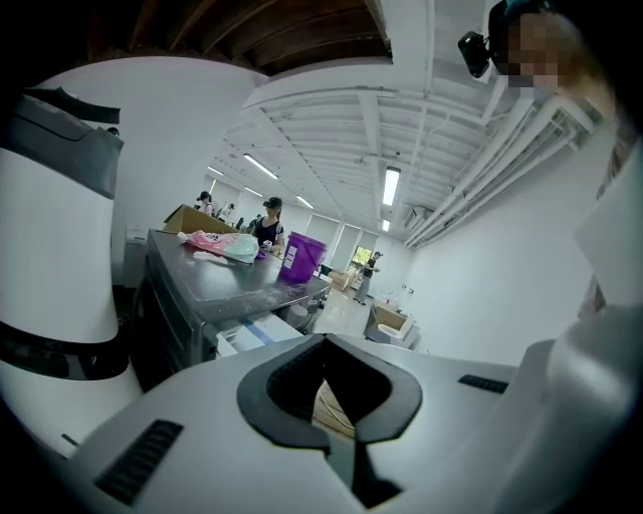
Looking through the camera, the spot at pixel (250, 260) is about 0.5 meters away.
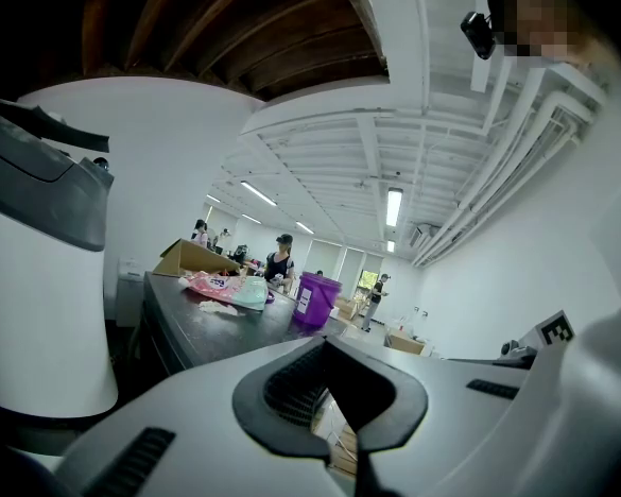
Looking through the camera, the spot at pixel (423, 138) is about 1.1 meters away.
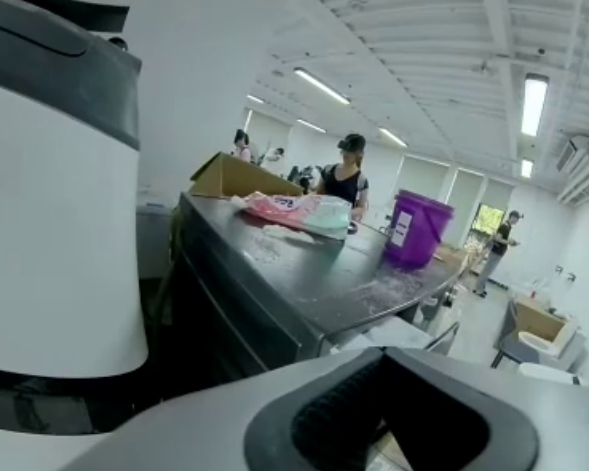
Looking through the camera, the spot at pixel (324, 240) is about 0.5 meters away.
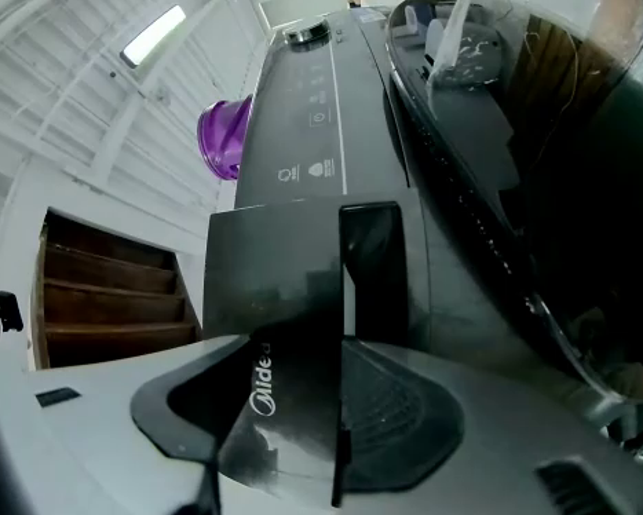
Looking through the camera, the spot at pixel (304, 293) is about 0.1 meters away.
